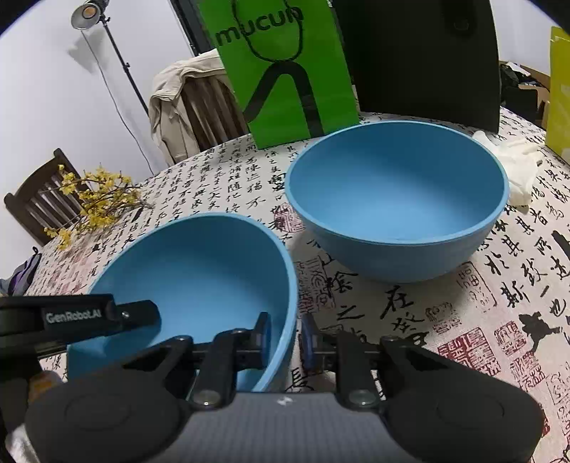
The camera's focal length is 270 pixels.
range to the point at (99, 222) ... 38.2 cm
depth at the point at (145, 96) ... 123.8 cm
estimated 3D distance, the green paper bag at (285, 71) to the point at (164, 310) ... 34.6 cm
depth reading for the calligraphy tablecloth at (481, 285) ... 15.2 cm
